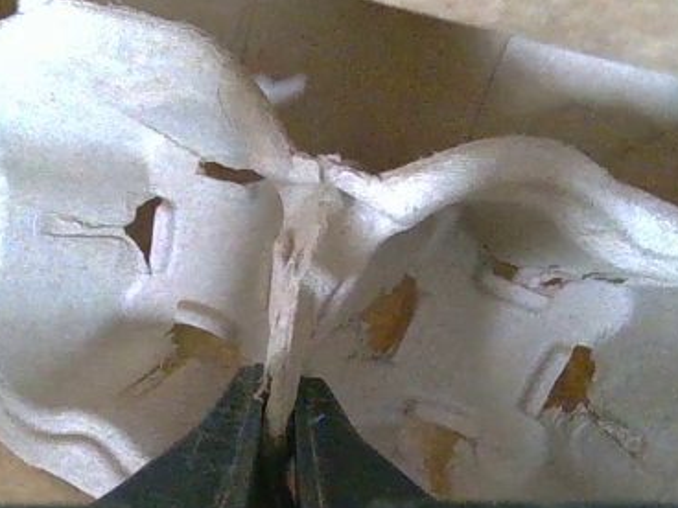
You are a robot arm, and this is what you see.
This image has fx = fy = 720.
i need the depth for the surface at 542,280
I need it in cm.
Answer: Roughly 16.0 cm.
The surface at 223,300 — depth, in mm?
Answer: Roughly 195 mm.
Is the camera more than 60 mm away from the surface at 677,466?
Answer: Yep.
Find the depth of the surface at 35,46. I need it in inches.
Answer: Roughly 6.1 in.
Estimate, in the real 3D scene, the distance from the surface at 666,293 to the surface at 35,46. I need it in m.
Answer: Roughly 0.142 m.
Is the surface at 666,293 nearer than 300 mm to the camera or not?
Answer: Yep.
